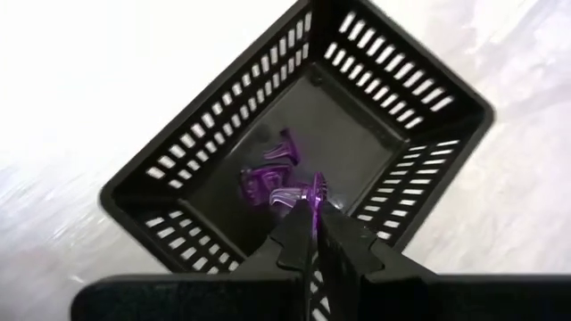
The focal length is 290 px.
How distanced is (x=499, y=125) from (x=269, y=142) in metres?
0.165

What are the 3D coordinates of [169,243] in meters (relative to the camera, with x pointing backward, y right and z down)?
(-0.122, -0.050, 0.034)

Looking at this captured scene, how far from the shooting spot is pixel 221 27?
7.56 inches

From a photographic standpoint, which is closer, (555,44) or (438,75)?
(438,75)

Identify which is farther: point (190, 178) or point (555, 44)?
point (555, 44)

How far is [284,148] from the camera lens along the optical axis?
17.9 centimetres

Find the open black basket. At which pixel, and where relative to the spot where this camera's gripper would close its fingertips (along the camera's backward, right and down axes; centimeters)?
(223, 169), offset (-6.3, -4.9, -1.5)

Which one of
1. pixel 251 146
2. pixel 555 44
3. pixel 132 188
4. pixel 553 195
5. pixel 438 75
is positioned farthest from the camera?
pixel 555 44

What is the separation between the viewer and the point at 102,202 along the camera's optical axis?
11.1 centimetres

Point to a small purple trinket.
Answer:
[312, 192]

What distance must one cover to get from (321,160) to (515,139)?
0.474 ft

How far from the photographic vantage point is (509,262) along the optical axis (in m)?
0.189

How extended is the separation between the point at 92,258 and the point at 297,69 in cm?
16.3

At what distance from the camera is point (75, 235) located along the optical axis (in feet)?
0.529

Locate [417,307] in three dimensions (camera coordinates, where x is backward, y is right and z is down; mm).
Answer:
(-39, 18, 20)

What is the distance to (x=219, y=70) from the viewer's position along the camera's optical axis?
0.187 meters

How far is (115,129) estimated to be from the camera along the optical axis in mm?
173

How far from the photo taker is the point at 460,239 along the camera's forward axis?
18.8cm

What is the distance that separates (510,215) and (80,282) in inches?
10.65
